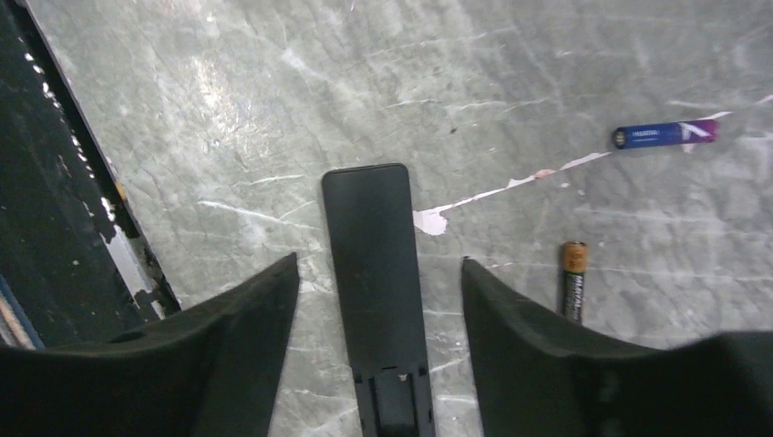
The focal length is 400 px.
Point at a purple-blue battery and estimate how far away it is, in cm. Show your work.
Position in the image: (683, 132)
Opposite edges: (612, 138), (718, 130)
Apparent span = sqrt((718 - 612)**2 + (138 - 130)**2) = 106 px
Physical span ~ 4.5 cm
Depth = focal length * physical span / apparent span = 400 * 4.5 / 106 = 17.0 cm
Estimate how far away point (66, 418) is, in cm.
4.9
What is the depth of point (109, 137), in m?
0.173
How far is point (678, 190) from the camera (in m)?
0.189
